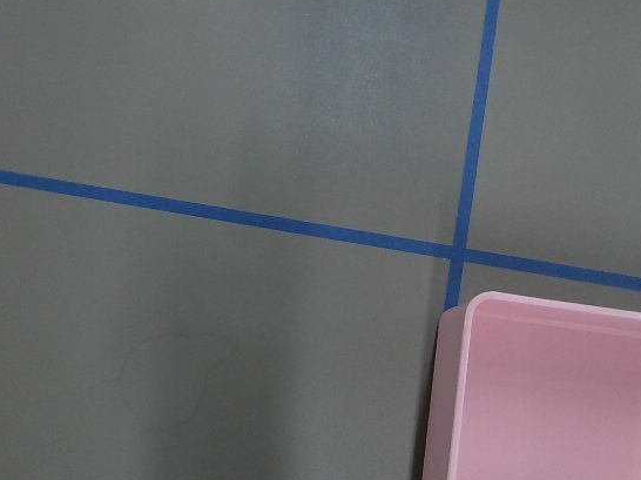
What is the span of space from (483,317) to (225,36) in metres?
0.29

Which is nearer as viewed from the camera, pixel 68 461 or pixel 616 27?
pixel 68 461

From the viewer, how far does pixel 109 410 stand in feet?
1.29

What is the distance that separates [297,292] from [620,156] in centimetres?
27.0

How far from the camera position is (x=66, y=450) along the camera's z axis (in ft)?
1.28

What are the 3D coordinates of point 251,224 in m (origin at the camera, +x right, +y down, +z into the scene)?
(-0.052, -0.012, 0.410)

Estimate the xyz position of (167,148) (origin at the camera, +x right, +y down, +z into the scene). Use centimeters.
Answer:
(-11.8, -7.1, 41.6)

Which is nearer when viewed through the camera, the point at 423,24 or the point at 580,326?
the point at 580,326

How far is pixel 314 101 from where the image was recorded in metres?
0.42

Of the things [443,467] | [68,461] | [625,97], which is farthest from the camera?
[625,97]

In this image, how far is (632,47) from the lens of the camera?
0.43 m

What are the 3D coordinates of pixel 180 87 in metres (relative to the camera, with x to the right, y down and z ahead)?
(-0.110, -0.119, 0.422)

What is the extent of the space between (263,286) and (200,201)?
81 mm

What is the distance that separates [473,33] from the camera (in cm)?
42.8

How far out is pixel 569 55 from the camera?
42.6 centimetres

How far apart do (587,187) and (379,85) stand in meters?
0.18

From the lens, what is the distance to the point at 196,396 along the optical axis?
1.299 feet

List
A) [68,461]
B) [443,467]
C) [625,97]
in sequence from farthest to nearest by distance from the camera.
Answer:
[625,97] → [68,461] → [443,467]

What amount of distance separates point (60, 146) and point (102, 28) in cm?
10.0

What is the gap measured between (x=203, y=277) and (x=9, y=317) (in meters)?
0.14

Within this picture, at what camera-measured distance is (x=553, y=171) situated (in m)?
0.42

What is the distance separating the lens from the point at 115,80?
422 millimetres
